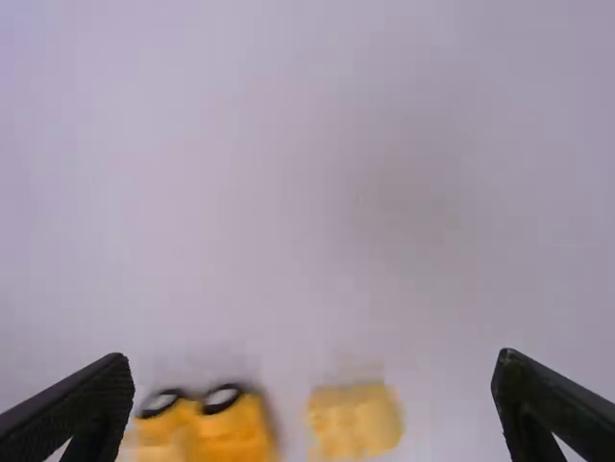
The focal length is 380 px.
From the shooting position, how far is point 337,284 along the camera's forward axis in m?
0.21

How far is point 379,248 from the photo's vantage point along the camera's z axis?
0.20 m

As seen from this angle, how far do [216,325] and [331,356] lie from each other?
7.5 cm

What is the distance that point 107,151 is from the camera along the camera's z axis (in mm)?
232

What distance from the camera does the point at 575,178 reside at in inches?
6.55

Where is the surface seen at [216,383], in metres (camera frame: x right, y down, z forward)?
(-0.061, 0.098, 0.249)

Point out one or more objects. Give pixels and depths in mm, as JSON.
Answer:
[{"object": "block", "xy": [356, 422], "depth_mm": 204}]

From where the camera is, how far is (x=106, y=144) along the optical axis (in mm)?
232

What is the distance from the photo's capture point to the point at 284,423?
0.789 ft

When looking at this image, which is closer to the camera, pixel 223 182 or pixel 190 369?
pixel 223 182

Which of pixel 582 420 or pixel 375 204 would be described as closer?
pixel 582 420

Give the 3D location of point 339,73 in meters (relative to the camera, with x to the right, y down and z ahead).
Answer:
(0.015, -0.079, 0.185)

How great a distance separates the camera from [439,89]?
0.17 m

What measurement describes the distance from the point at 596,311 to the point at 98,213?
11.26 inches

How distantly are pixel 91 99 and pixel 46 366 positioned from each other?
0.21 m

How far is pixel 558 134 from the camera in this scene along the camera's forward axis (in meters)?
0.16

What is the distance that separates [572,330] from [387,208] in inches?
4.19

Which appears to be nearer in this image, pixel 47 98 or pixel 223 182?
pixel 223 182
